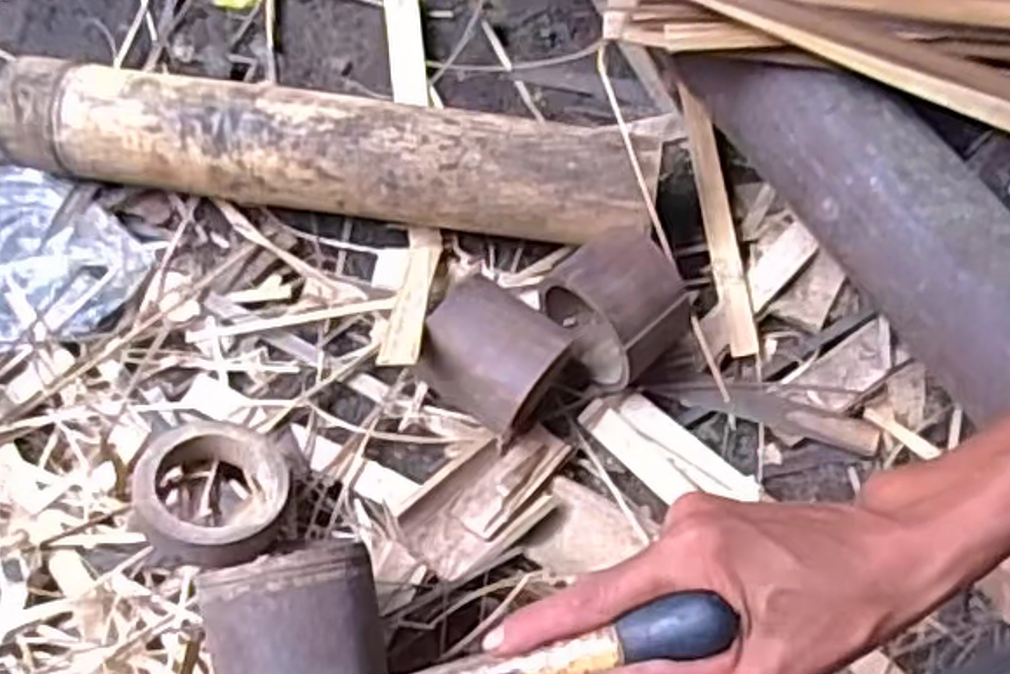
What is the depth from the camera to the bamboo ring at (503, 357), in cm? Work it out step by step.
Opposite edges: (442, 296), (575, 387)
Real span parallel to the image plane ≈ 9.9 cm
Span in the image = √((575 - 442)² + (387 - 296)²) = 161 px
Focal length ≈ 1000 px
Distance = focal length · real span / span in the image = 1000 · 9.9 / 161 = 61.5 cm
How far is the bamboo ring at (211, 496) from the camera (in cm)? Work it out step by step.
Opposite edges: (129, 494), (292, 494)
Real span parallel to the image plane ≈ 9.6 cm
Span in the image = 292 - 129 = 163 px
Distance = focal length · real span / span in the image = 1000 · 9.6 / 163 = 58.9 cm
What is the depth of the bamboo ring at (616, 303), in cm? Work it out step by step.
Opposite edges: (574, 250), (653, 368)
Real span parallel to the image plane ≈ 8.8 cm
Span in the image = √((653 - 574)² + (368 - 250)²) = 142 px
Distance = focal length · real span / span in the image = 1000 · 8.8 / 142 = 62.0 cm
